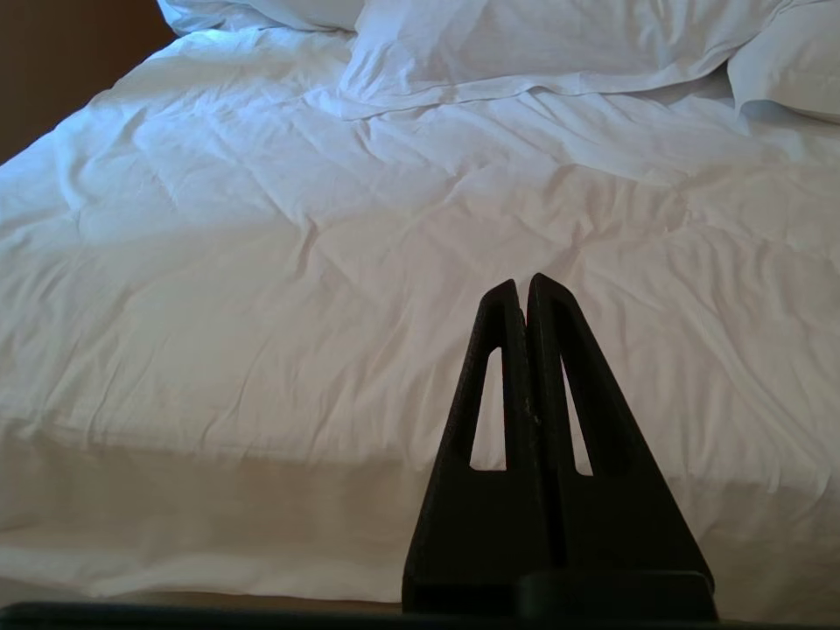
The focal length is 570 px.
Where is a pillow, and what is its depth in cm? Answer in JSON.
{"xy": [447, 51], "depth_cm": 93.2}
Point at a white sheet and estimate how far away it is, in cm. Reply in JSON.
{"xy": [202, 281], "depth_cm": 61.8}
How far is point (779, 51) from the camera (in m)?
0.816
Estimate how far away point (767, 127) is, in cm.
85.7
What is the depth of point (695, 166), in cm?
78.2
